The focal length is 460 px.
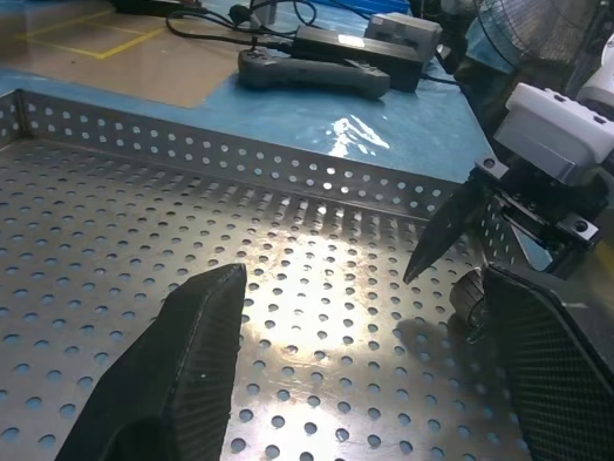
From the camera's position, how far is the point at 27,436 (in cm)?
17.4

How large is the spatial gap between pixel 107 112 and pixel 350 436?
0.313m

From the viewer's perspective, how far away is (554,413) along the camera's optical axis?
0.072m

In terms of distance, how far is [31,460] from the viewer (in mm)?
167

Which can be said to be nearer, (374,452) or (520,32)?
(374,452)

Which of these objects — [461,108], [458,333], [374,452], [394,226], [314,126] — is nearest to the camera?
[374,452]

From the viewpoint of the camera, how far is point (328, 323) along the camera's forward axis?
0.256 m

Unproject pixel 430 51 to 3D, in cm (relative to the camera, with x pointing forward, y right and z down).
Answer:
(81.9, 22.2, -32.2)

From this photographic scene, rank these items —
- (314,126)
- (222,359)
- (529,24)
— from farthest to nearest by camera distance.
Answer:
(529,24)
(314,126)
(222,359)

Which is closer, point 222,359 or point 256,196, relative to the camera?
point 222,359

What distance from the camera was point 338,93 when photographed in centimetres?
62.8

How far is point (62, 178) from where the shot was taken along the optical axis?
0.339 metres

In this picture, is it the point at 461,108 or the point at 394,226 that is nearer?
the point at 394,226

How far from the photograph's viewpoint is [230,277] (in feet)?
0.317

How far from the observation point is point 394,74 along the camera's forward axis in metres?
0.682

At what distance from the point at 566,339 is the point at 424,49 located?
2.695 ft

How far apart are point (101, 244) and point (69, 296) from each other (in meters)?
0.049

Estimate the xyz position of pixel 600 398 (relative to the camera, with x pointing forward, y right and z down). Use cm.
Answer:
(6.2, 4.1, 2.3)

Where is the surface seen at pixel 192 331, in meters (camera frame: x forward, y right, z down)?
(0.073, -0.018, 0.016)

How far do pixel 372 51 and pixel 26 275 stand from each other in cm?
56.3

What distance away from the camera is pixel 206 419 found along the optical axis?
7.4 cm

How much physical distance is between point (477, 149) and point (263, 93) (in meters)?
0.272

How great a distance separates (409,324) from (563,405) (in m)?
0.197
